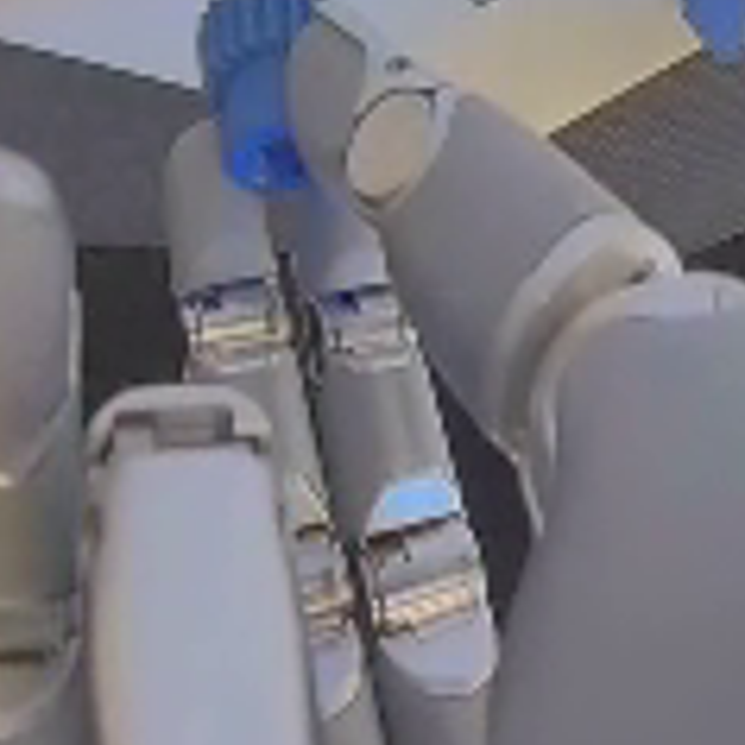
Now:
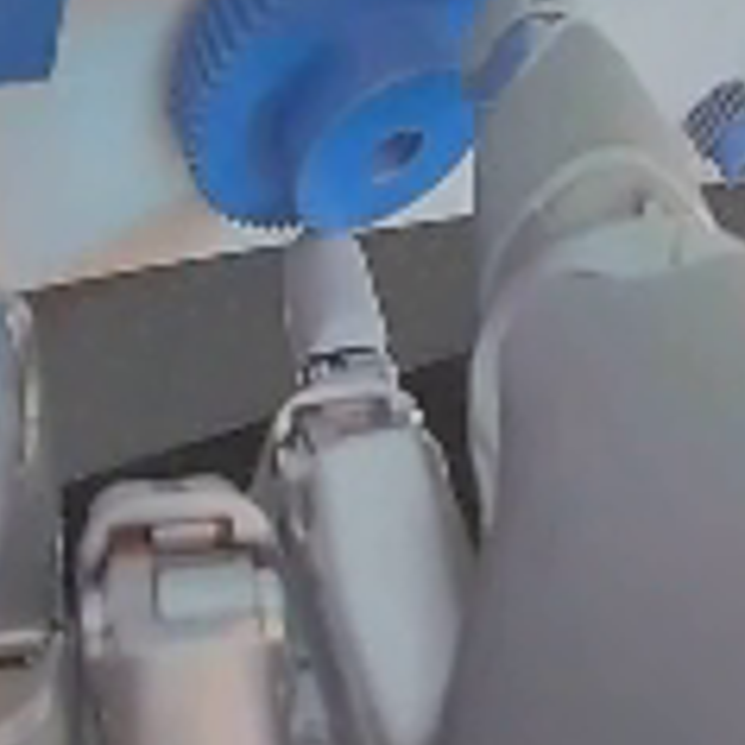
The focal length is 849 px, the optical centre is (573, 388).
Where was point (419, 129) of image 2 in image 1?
out of view
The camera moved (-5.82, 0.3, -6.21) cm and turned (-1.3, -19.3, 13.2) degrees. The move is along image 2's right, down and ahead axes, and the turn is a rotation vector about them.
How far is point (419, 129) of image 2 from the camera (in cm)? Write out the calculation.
Same point in image 1: out of view, so can't triangulate
Estimated depth: about 12.8 cm
